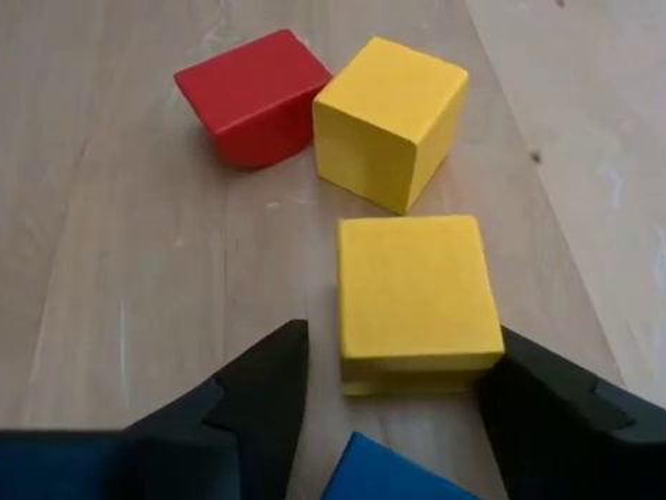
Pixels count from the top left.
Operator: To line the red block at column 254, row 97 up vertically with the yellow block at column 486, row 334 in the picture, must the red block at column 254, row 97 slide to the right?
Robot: Yes.
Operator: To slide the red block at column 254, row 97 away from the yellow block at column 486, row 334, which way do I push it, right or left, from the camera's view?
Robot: Left.
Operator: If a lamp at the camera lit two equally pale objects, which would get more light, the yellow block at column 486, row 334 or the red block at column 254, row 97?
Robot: The yellow block.
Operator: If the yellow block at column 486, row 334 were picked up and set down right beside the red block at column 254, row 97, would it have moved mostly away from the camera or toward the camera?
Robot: Away from the camera.
